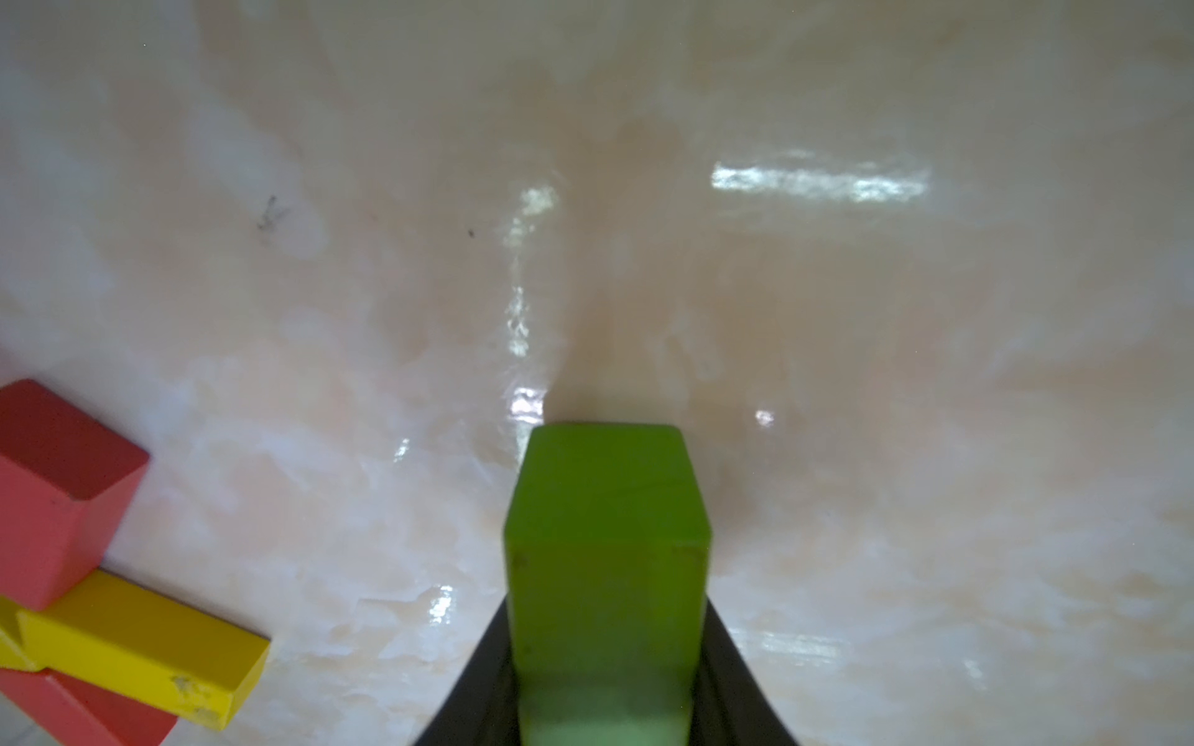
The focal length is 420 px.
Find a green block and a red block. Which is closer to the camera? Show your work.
Green block: at (607, 521), depth ≈ 6.6 cm
Red block: at (122, 716), depth ≈ 15.4 cm
Depths: 6.6 < 15.4
Closer: green block
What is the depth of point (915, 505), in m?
0.092
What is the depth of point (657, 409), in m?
0.088
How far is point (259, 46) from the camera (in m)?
0.067
